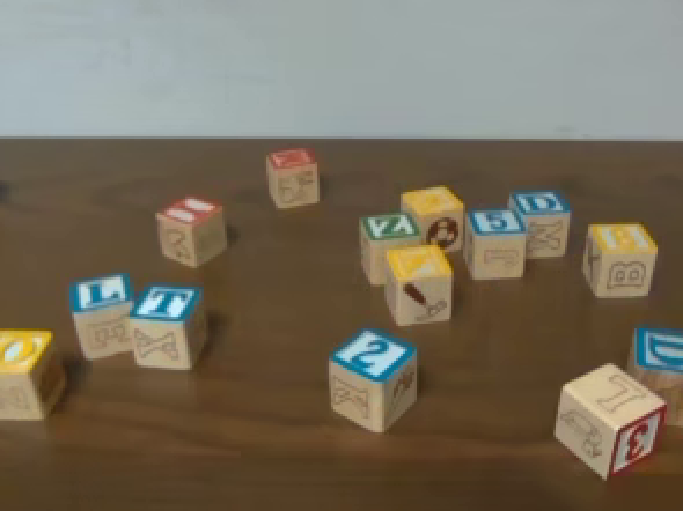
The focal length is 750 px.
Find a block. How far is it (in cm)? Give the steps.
Position in the image: (612, 412)
Edges: (563, 387), (652, 453)
Size in pixels = sqrt((652 - 563)**2 + (453 - 387)**2) = 111 px
Physical size ~ 4.6 cm
Depth = focal length * physical size / size in pixels = 750 * 4.6 / 111 = 31.1 cm
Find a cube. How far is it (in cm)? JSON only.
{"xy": [667, 354], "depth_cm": 32.4}
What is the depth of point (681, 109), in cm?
58.0
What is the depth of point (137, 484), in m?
0.314
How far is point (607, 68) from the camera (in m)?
0.569
